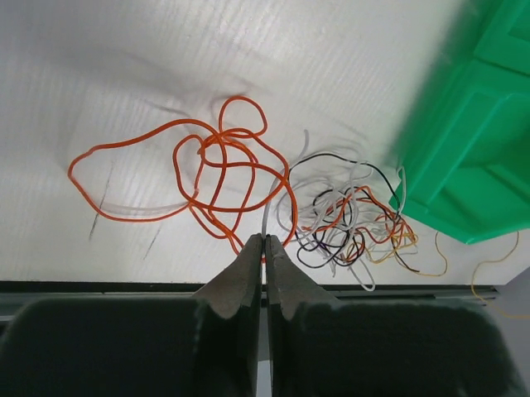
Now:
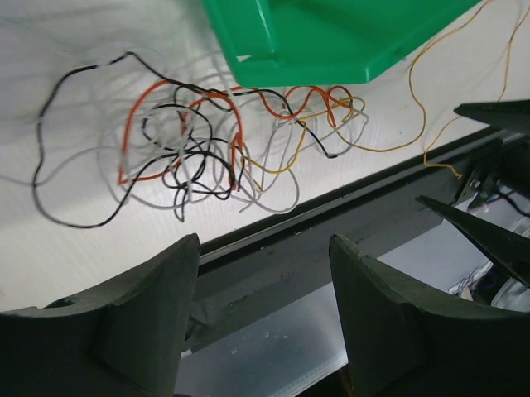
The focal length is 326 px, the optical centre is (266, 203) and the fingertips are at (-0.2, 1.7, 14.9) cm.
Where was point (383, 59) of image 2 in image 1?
[480, 238]
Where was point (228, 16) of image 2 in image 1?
[423, 178]
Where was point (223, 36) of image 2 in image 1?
[411, 182]
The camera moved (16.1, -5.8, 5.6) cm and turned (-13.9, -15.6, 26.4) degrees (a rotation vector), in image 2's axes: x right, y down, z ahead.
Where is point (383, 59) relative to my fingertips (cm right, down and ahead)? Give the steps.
In image 1: (480, 238)
Lens distortion: small
With the camera's turn undone = (480, 238) rotated by (13.9, 15.6, -26.4) degrees = (622, 2)
Shift in x = 622 - 383 = 239 px
Pixels from centre = 622 - 266 = 356 px
Depth = (focal length * move right - pixels from centre * move ahead) / shift = (326 * 16.1 - 356 * 5.6) / 239 = (5248.6 - 1993.6) / 239 = 3255 / 239 = 13.6 cm
Right of the camera = (x - centre x) * depth / focal length = (383 - 266) * 13.6 / 326 = 4.9 cm
Down from the camera = (y - centre y) * depth / focal length = (59 - 203) * 13.6 / 326 = -6.0 cm
From the fingertips = (right, down, depth) - fingertips = (4.9, -6.0, 13.6) - (-0.2, 1.7, 14.9) = (5.1, -7.7, -1.3) cm
Would closing now pinch that exact spot? no
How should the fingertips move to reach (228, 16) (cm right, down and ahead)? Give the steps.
In image 1: (423, 178)
Lens distortion: small
With the camera's turn undone = (423, 178) rotated by (13.9, 15.6, -26.4) degrees = (511, -29)
Shift in x = 511 - 228 = 283 px
Pixels from centre = 511 - 266 = 245 px
Depth = (focal length * move right - pixels from centre * move ahead) / shift = (326 * 16.1 - 245 * 5.6) / 283 = (5248.6 - 1372) / 283 = 3876.6 / 283 = 13.7 cm
Right of the camera = (x - centre x) * depth / focal length = (228 - 266) * 13.7 / 326 = -1.6 cm
Down from the camera = (y - centre y) * depth / focal length = (16 - 203) * 13.7 / 326 = -7.9 cm
From the fingertips = (right, down, depth) - fingertips = (-1.6, -7.9, 13.7) - (-0.2, 1.7, 14.9) = (-1.4, -9.6, -1.2) cm
Would closing now pinch that exact spot? no
